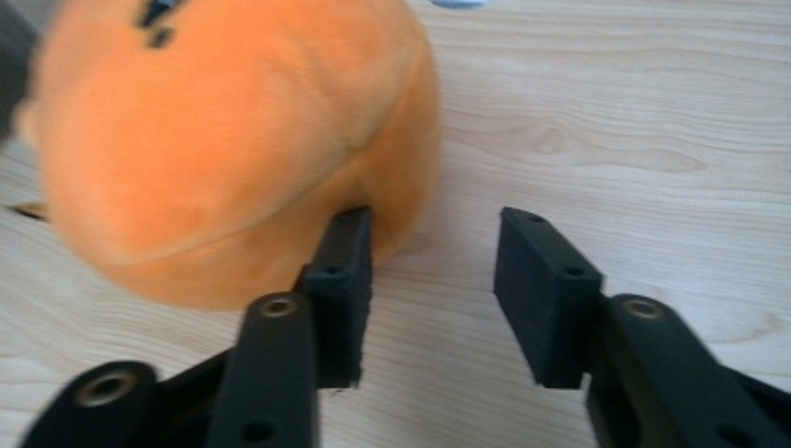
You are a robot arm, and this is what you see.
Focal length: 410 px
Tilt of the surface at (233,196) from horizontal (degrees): 50
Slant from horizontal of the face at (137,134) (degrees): 23
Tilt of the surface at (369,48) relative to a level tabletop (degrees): 41
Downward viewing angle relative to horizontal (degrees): 62
